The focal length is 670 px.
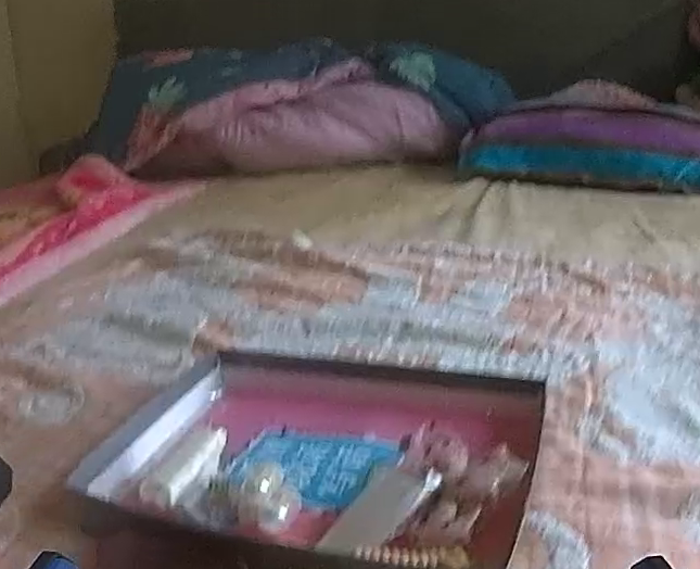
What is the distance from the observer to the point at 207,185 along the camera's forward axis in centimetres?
154.9

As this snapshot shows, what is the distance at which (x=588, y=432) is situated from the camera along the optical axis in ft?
1.627

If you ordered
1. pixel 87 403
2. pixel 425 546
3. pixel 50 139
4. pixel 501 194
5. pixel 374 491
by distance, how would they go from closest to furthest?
pixel 425 546, pixel 374 491, pixel 87 403, pixel 501 194, pixel 50 139

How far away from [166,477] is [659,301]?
60.3 centimetres

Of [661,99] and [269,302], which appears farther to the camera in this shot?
[661,99]

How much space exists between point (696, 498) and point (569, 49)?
1897 mm

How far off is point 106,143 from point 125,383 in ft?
3.766

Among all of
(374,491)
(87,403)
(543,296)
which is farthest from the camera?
(543,296)

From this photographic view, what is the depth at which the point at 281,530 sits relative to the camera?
0.407m

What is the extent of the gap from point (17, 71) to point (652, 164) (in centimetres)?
281.1

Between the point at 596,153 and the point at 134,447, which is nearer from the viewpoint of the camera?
the point at 134,447

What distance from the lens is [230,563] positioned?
1.170 ft

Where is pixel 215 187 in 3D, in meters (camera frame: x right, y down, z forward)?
(-0.311, -0.231, 1.526)

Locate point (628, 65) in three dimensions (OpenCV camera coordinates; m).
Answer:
(0.883, -0.726, 1.933)

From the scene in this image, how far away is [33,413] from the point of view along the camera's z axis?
576 mm

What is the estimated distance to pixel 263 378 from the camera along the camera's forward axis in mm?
595

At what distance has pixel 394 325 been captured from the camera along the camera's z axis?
701 millimetres

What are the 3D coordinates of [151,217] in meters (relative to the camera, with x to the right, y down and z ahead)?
(-0.398, -0.141, 1.303)

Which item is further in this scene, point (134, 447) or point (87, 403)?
point (87, 403)

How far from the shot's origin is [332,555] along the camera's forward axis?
1.124 feet

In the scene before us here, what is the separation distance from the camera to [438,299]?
785 millimetres

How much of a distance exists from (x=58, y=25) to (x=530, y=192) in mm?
2393

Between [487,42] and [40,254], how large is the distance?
1.600 metres
